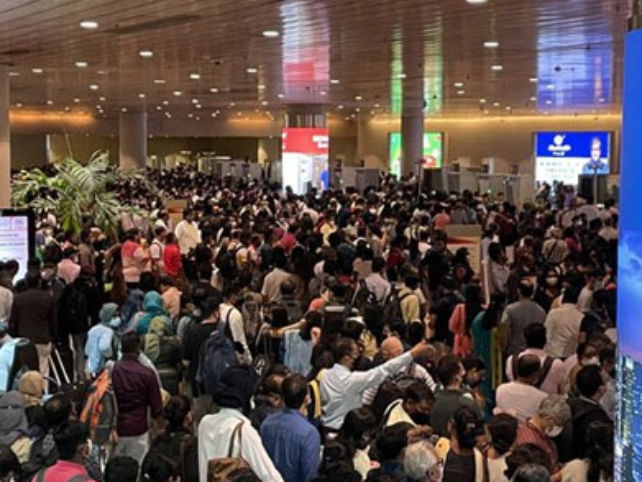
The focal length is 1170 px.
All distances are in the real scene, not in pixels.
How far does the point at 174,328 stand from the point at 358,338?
2491mm

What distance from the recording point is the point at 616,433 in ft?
14.7

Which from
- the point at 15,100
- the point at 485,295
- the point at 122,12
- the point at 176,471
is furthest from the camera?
the point at 15,100

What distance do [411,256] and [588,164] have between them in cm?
2674

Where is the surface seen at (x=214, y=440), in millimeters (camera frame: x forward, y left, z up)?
(6327, 578, -1080)

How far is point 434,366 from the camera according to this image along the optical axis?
29.0 ft

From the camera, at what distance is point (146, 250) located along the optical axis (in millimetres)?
16186

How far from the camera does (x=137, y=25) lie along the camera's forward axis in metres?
14.4

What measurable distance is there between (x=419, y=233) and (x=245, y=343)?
22.9 feet

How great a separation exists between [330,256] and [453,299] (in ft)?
9.61

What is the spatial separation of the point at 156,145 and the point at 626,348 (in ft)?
218

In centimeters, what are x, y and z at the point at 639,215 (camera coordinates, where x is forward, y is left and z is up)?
(426, -115, 9)

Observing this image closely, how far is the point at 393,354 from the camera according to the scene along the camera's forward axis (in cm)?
865

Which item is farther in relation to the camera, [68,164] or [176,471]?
[68,164]

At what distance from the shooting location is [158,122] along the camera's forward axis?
56849 millimetres

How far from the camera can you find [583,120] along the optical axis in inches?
1868

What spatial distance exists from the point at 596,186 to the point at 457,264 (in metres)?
18.0

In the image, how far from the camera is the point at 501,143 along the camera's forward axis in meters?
52.3

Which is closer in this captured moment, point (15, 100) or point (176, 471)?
point (176, 471)

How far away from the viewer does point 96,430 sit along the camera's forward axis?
7504 millimetres

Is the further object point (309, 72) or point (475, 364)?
point (309, 72)

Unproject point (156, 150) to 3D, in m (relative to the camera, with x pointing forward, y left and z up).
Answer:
(70.06, 9.85, 5.47)

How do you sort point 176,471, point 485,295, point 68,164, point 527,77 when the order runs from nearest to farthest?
point 176,471
point 485,295
point 68,164
point 527,77
